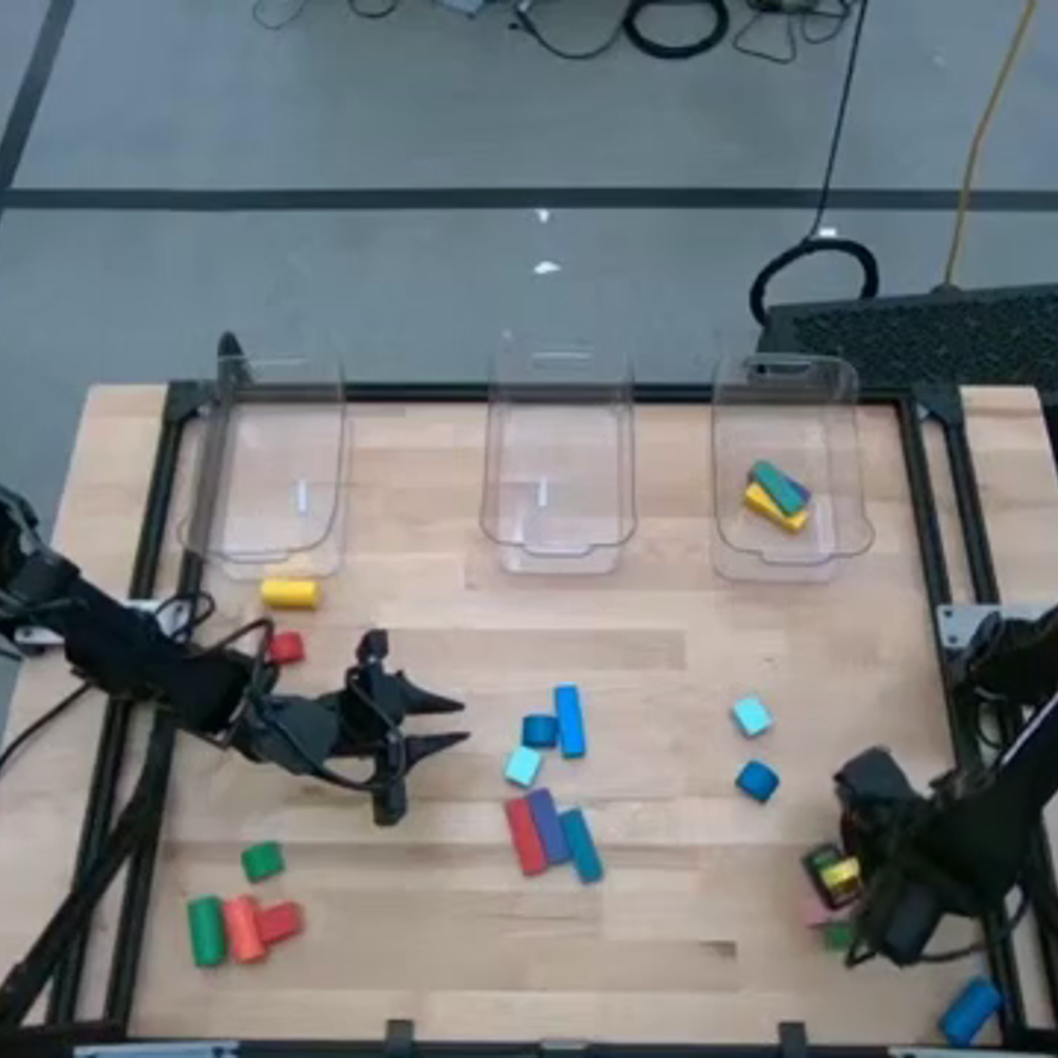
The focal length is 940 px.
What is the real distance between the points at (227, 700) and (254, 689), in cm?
2.8
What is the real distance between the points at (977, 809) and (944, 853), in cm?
4.4
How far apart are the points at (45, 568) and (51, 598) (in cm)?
2.2
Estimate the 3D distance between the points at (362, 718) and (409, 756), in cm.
6.7
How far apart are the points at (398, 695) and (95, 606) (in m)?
0.259
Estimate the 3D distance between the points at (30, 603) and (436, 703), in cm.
37.3
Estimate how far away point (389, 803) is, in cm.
83.0
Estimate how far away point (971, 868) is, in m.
0.695
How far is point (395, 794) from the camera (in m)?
0.835
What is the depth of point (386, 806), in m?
0.830
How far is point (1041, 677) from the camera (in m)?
0.873
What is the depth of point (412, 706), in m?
0.919
